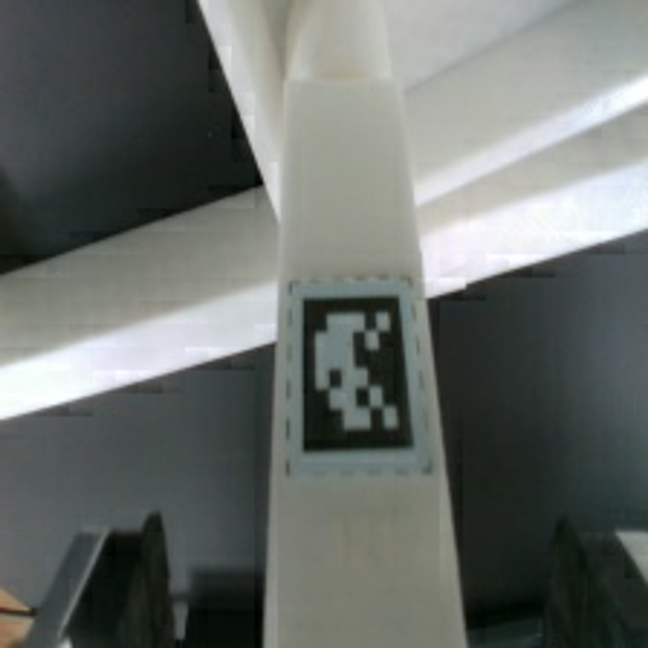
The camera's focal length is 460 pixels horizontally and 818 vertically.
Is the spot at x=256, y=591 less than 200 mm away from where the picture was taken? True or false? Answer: False
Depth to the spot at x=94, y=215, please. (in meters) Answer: 0.19 m
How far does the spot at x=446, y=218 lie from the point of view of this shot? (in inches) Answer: 6 in
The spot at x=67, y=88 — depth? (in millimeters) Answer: 159 mm
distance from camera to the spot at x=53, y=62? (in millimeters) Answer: 154 mm
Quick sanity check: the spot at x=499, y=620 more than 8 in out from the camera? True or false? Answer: True
